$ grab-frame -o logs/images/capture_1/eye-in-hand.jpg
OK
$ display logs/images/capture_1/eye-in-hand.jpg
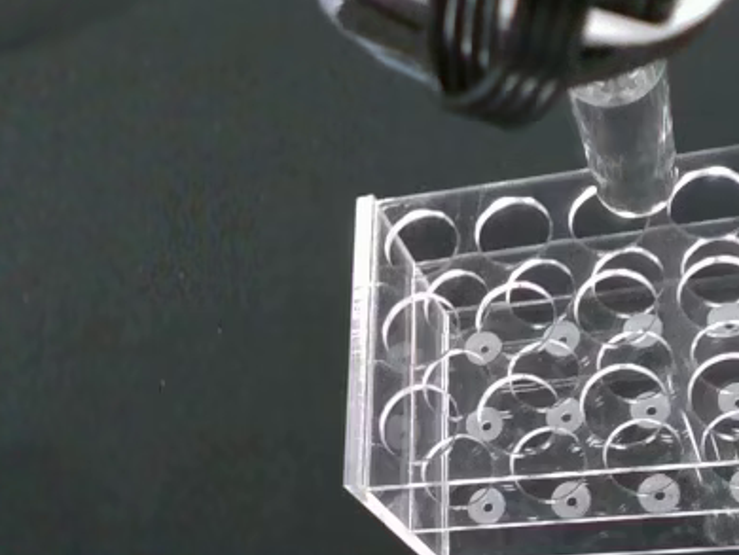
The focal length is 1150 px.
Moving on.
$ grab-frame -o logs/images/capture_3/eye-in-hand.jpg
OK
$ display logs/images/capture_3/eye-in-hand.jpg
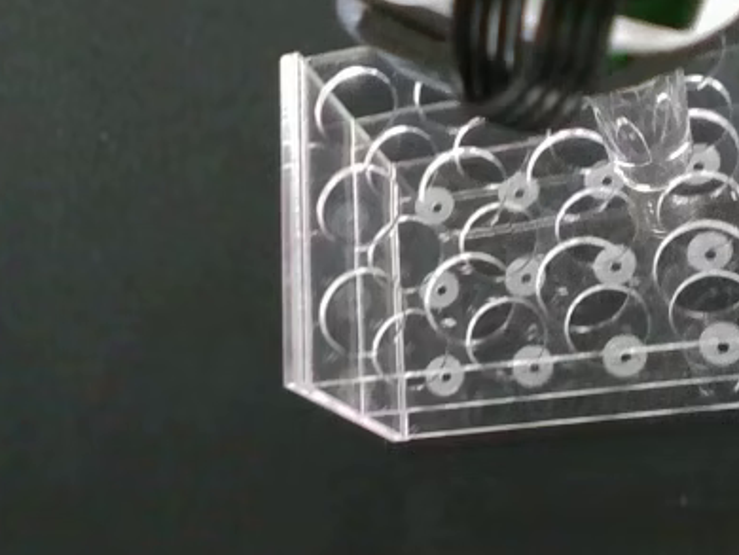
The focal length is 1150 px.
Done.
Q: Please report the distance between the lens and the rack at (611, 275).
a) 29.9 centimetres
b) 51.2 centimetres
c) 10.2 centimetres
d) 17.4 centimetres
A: a
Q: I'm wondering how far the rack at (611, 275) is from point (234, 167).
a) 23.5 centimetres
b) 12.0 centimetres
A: b
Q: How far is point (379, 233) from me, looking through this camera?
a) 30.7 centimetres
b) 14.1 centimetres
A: a
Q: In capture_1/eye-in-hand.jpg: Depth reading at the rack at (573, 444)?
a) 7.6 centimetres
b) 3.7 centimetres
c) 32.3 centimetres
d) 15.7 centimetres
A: c
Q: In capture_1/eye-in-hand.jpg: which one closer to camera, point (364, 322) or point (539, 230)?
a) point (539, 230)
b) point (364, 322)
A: b
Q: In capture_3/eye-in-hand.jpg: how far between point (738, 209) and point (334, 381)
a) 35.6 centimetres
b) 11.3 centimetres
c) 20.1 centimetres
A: b
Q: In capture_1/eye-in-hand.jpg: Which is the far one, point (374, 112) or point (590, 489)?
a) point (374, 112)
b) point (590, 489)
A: a
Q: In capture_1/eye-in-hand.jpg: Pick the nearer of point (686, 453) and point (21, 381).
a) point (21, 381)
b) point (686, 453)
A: b
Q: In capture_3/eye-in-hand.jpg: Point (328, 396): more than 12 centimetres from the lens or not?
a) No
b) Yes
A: b
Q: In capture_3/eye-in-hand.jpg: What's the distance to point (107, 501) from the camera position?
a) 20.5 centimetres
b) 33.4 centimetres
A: b
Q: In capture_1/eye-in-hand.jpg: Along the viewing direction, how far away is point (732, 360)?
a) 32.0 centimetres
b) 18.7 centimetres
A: a
